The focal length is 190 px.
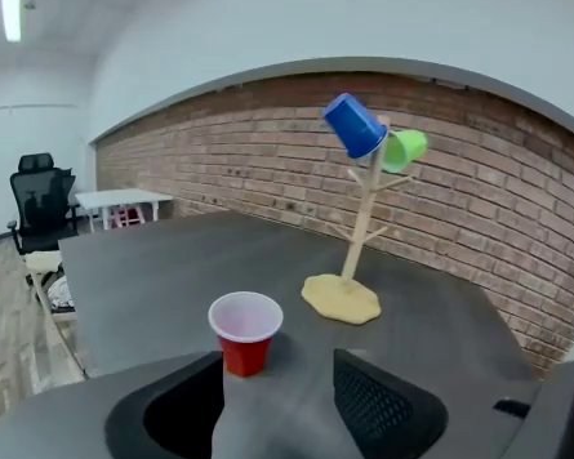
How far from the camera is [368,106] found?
0.68m

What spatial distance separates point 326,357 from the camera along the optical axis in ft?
0.73

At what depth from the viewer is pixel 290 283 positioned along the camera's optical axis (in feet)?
1.32

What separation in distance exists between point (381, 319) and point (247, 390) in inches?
10.50

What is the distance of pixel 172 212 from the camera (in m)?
1.41

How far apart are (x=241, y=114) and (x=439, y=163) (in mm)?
930

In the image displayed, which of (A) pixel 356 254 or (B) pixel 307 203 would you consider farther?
(B) pixel 307 203

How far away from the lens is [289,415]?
0.14 m

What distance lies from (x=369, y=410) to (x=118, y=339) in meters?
0.29

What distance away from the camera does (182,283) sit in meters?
0.34

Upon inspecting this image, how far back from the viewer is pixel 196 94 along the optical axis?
3.394 ft

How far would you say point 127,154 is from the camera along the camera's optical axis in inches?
70.01

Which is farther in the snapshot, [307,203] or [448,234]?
[307,203]

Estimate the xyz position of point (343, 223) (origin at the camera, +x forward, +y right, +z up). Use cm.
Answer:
(79.6, 23.4, 2.7)

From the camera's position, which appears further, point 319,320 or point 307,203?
point 307,203

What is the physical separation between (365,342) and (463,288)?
53.0 centimetres

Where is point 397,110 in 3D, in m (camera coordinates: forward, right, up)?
(0.632, 0.408, 0.454)

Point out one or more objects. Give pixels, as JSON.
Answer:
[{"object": "red cup", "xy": [244, 334]}]
